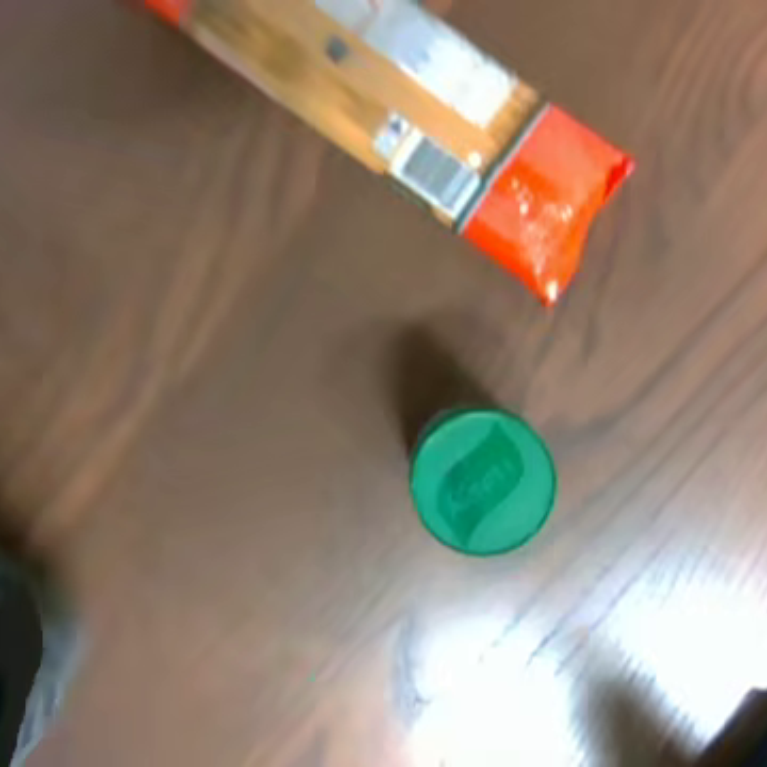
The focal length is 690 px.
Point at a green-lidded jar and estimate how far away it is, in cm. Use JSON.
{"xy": [484, 484], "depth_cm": 30.9}
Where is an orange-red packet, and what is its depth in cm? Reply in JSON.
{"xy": [388, 107], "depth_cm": 36.0}
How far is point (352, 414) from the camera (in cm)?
39.0
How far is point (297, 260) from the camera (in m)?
0.389
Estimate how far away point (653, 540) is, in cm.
39.4
